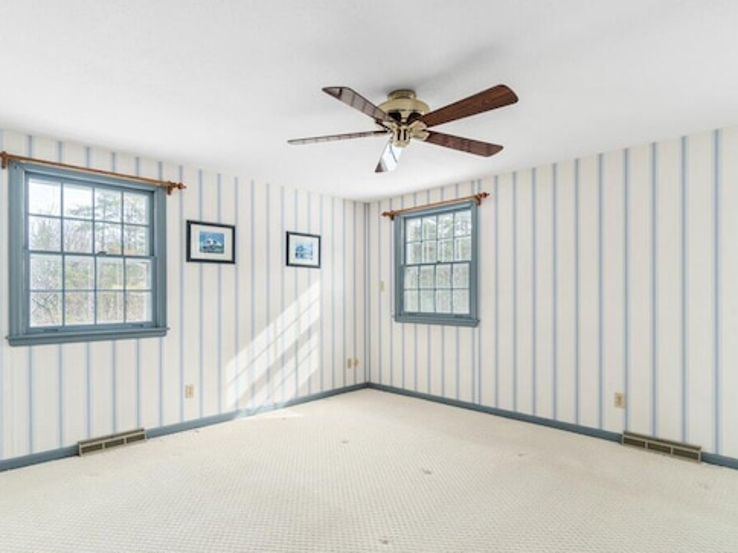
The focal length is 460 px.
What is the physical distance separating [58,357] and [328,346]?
108 inches

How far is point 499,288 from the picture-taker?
4537 mm

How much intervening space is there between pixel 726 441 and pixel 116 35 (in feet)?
14.6

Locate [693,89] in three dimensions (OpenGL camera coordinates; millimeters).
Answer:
(1822, 1053, -2697)

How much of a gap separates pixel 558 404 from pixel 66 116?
4400mm

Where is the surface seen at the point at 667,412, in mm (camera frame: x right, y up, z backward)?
(2251, -1034, -3526)

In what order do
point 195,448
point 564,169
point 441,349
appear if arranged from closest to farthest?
point 195,448, point 564,169, point 441,349

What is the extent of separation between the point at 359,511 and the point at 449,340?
8.76ft

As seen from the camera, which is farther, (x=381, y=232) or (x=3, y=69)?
(x=381, y=232)

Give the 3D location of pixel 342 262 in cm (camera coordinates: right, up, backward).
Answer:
(-33, 16, -550)

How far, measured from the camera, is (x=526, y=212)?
14.2ft

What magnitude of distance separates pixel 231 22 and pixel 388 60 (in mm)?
755

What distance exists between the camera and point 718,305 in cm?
334

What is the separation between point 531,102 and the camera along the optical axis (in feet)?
9.31

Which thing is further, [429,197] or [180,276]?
[429,197]

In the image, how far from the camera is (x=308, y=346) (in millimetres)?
5048

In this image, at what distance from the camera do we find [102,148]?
11.6ft

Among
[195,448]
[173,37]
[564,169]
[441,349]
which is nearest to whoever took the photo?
[173,37]

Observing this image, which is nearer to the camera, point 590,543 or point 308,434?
point 590,543

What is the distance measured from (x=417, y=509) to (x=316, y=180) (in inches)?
126

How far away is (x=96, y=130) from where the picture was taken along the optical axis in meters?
3.14

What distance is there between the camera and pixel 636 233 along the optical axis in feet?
12.2

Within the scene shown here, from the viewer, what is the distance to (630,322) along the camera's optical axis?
374 centimetres
